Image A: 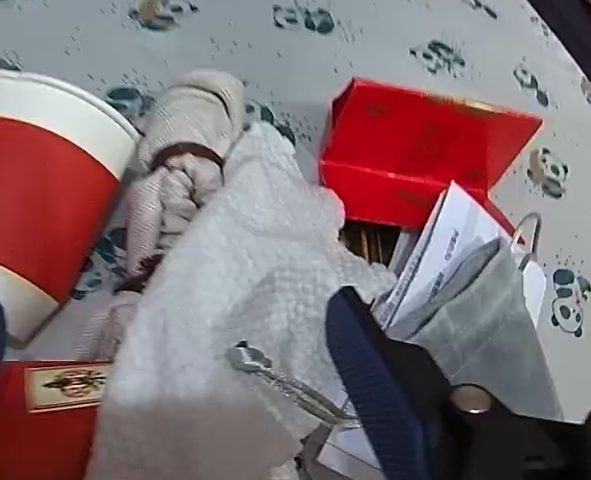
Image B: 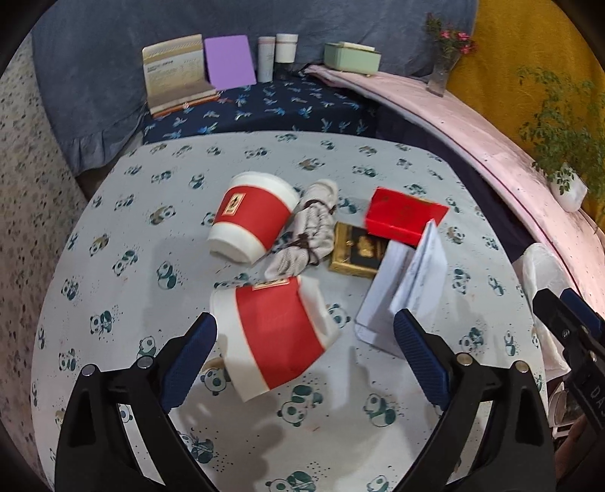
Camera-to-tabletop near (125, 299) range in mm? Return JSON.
{"estimate_mm": 179}

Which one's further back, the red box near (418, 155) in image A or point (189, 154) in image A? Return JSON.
{"estimate": "red box near (418, 155) in image A"}

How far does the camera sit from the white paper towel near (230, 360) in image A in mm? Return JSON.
{"estimate_mm": 125}

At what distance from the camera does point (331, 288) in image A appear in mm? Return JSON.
{"estimate_mm": 154}

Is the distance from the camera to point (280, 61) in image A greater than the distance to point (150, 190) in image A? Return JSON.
{"estimate": true}

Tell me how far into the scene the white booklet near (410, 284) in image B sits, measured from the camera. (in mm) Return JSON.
{"estimate_mm": 158}

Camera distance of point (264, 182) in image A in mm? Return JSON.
{"estimate_mm": 152}

